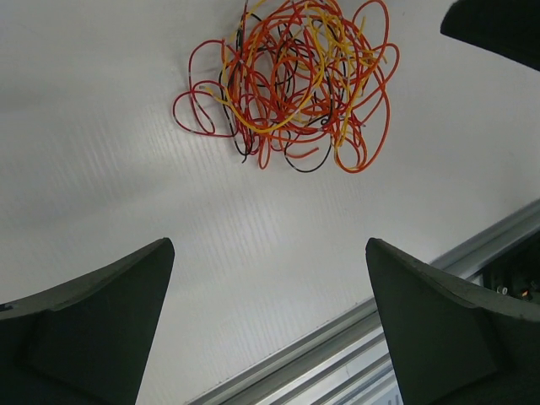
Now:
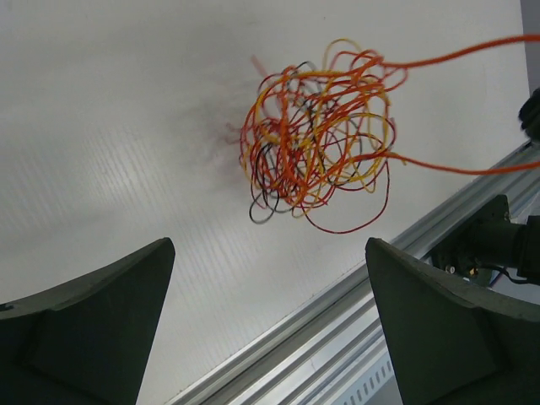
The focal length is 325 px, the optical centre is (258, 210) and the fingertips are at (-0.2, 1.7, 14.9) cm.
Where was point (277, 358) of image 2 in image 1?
[314, 360]
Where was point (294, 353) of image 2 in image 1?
[331, 357]
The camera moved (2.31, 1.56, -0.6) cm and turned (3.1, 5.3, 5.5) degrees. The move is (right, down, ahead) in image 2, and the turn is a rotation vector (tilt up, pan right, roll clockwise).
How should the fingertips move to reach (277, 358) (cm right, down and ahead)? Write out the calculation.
In image 1: (314, 360)
Lens distortion: small
Corrected for the turn = (314, 360) rotated by (-3.1, -5.3, -5.5) degrees = (300, 375)
Shift in x = 300 - 277 = 23 px
Pixels from centre = 300 - 258 = 42 px
Depth = (focal length * move right - pixels from centre * move ahead) / shift = (325 * 2.31 - 42 * (-0.6)) / 23 = (750.75 - (-25.2)) / 23 = 775.95 / 23 = 33.7 cm
Right of the camera = (x - centre x) * depth / focal length = (277 - 258) * 33.7 / 325 = 2.0 cm
Down from the camera = (y - centre y) * depth / focal length = (358 - 210) * 33.7 / 325 = 15.3 cm
From the fingertips = (right, down, depth) - fingertips = (2.0, 15.3, 33.7) - (-0.2, 1.7, 14.9) = (2.2, 13.6, 18.8) cm
Between the fingers? no
